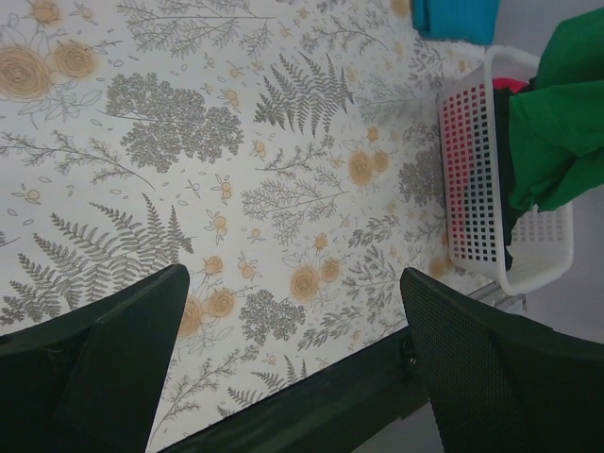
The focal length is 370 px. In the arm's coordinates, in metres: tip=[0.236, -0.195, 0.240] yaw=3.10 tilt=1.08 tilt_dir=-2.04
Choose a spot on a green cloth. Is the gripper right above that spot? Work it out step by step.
Green cloth: pixel (557, 125)
Going straight down, the gripper lands at: (139, 261)
Error right in the image ≈ 0.365 m
Error up in the image ≈ 0.144 m
Image right, in the arm's axes = (cos(yaw), sin(yaw)) = (cos(3.10), sin(3.10)) = (-0.999, 0.042)
Image up, in the arm's axes = (-sin(yaw), cos(yaw)) = (-0.042, -0.999)
Move = error right * image right + error up * image up = 0.365 * (-0.999, 0.042) + 0.144 * (-0.042, -0.999) = (-0.371, -0.129) m
New position = tip + move = (0.236, -0.195) + (-0.371, -0.129) = (-0.135, -0.324) m
Length of the move = sqrt((-0.371)^2 + (-0.129)^2) = 0.393 m
Lined up (within 0.02 m)? 0.393 >= 0.02, so no
